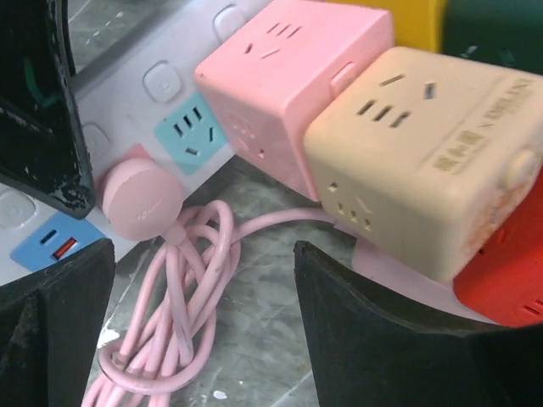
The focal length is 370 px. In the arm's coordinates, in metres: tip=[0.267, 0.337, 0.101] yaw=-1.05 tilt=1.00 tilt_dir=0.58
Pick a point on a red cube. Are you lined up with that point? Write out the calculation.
Red cube: pixel (521, 255)
Going straight down, the gripper lands at: (215, 248)
Offset right in the picture ≈ 0.133 m
Offset up in the picture ≈ -0.004 m
Picture right, in the arm's axes = (cos(yaw), sin(yaw)) = (cos(-1.05), sin(-1.05)) = (0.498, -0.867)
Picture up, in the arm's axes = (-sin(yaw), cos(yaw)) = (0.867, 0.498)
Move = offset right × picture right + offset up × picture up = 0.133 × (0.498, -0.867) + (-0.004) × (0.867, 0.498) = (0.063, -0.117) m
Goal = tip + move = (0.267, 0.337) + (0.063, -0.117) = (0.330, 0.220) m
Distance to move = √(0.063² + (-0.117)²) = 0.133 m
Lined up (within 0.02 m)? 0.133 ≥ 0.02, so no
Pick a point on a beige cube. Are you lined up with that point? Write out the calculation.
Beige cube: pixel (437, 144)
Going straight down, the gripper lands at: (215, 248)
Offset right in the picture ≈ 0.073 m
Offset up in the picture ≈ 0.029 m
Picture right, in the arm's axes = (cos(yaw), sin(yaw)) = (cos(-1.05), sin(-1.05)) = (0.498, -0.867)
Picture up, in the arm's axes = (-sin(yaw), cos(yaw)) = (0.867, 0.498)
Move = offset right × picture right + offset up × picture up = 0.073 × (0.498, -0.867) + 0.029 × (0.867, 0.498) = (0.061, -0.049) m
Goal = tip + move = (0.267, 0.337) + (0.061, -0.049) = (0.328, 0.288) m
Distance to move = √(0.061² + (-0.049)²) = 0.078 m
Lined up (within 0.02 m)? 0.078 ≥ 0.02, so no
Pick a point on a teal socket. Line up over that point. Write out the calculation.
Teal socket: pixel (190, 131)
Going straight down, the gripper lands at: (215, 248)
Offset right in the picture ≈ -0.009 m
Offset up in the picture ≈ 0.055 m
Picture right, in the arm's axes = (cos(yaw), sin(yaw)) = (cos(-1.05), sin(-1.05)) = (0.498, -0.867)
Picture up, in the arm's axes = (-sin(yaw), cos(yaw)) = (0.867, 0.498)
Move = offset right × picture right + offset up × picture up = -0.009 × (0.498, -0.867) + 0.055 × (0.867, 0.498) = (0.043, 0.035) m
Goal = tip + move = (0.267, 0.337) + (0.043, 0.035) = (0.310, 0.372) m
Distance to move = √(0.043² + 0.035²) = 0.055 m
Lined up before moving (within 0.02 m)? 0.055 ≥ 0.02, so no
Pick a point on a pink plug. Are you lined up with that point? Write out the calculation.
Pink plug: pixel (140, 199)
Going straight down, the gripper lands at: (215, 248)
Offset right in the picture ≈ -0.029 m
Offset up in the picture ≈ 0.021 m
Picture right, in the arm's axes = (cos(yaw), sin(yaw)) = (cos(-1.05), sin(-1.05)) = (0.498, -0.867)
Picture up, in the arm's axes = (-sin(yaw), cos(yaw)) = (0.867, 0.498)
Move = offset right × picture right + offset up × picture up = -0.029 × (0.498, -0.867) + 0.021 × (0.867, 0.498) = (0.004, 0.036) m
Goal = tip + move = (0.267, 0.337) + (0.004, 0.036) = (0.271, 0.373) m
Distance to move = √(0.004² + 0.036²) = 0.036 m
Lined up (within 0.02 m)? 0.036 ≥ 0.02, so no
